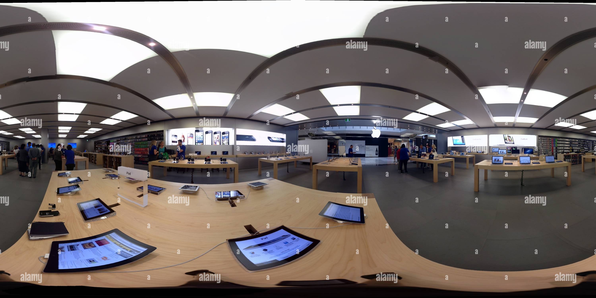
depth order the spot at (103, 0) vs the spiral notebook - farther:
The spot at (103, 0)
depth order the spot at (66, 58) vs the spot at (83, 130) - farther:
The spot at (83, 130)
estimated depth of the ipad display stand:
113.2 centimeters
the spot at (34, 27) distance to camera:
117.4 centimeters
